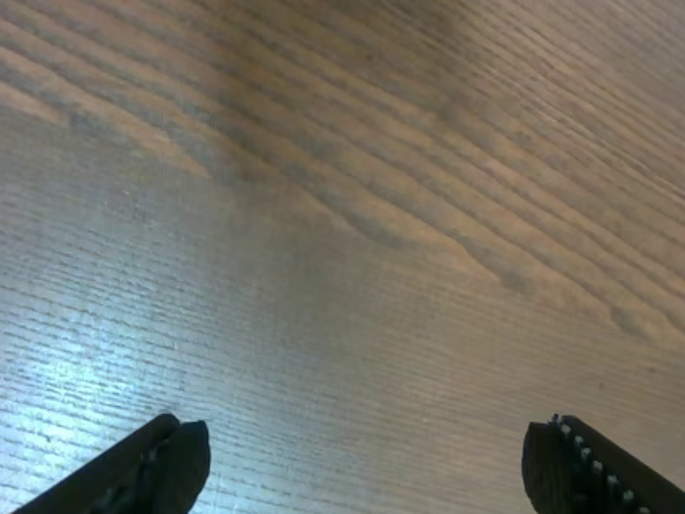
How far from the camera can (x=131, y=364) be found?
0.24 meters

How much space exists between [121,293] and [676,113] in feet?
1.04

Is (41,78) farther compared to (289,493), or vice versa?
(289,493)

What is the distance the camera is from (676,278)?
316 mm

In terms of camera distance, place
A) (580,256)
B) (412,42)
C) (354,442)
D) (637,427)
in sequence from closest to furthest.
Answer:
1. (412,42)
2. (354,442)
3. (580,256)
4. (637,427)

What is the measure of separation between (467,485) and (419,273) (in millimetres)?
130

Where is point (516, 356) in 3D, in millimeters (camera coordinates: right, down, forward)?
(99, 56, 293)

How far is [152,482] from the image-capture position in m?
0.08

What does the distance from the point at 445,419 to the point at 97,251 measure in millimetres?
195

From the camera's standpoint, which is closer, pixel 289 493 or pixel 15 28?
pixel 15 28

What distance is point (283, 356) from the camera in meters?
0.26

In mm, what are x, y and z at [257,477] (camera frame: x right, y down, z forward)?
(-42, 110, 264)

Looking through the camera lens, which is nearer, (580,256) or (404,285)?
(404,285)

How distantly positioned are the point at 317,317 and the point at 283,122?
95 millimetres

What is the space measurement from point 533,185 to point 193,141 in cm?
17.7

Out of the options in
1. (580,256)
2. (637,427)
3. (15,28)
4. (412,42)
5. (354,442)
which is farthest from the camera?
(637,427)

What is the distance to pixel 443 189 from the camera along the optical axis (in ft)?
0.88

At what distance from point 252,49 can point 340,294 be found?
0.12m

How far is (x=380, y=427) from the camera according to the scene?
27.7cm

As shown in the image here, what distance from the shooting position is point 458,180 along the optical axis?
0.27 meters

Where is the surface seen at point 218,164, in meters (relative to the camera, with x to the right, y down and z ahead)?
(-0.055, -0.042, 0.239)

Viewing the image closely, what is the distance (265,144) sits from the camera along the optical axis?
243 millimetres

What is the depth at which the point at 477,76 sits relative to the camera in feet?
0.87
